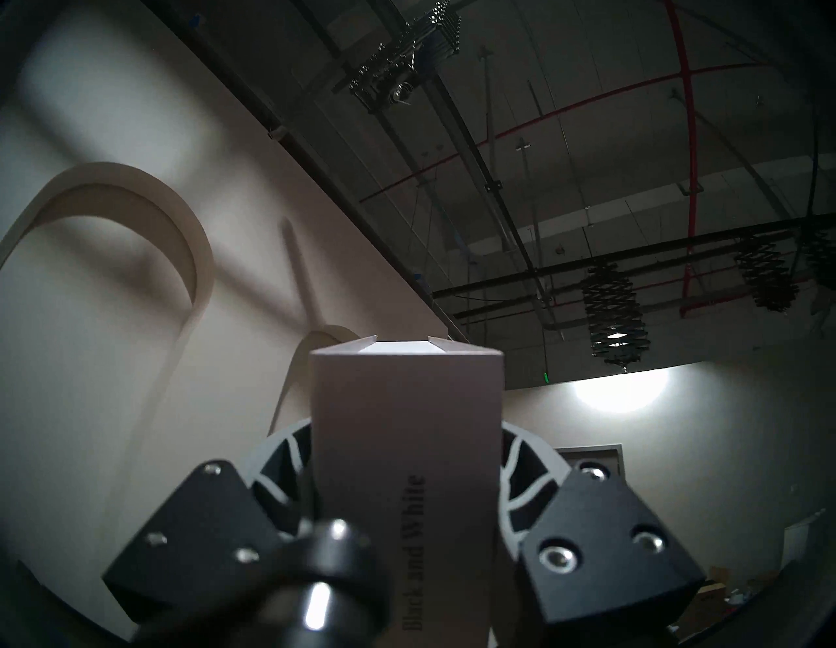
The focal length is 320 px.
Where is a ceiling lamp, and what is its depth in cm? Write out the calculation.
Pixel: (614, 315)
Edges: (588, 321), (640, 312)
Apparent span = √((640 − 588)² + (321 − 312)²) = 53 px
True span ≈ 31.1 cm
Depth = focal length × true span / apparent span = 320 × 31.1 / 53 = 187.8 cm
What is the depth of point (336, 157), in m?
3.769
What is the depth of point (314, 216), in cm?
199.4
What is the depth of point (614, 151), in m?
3.557
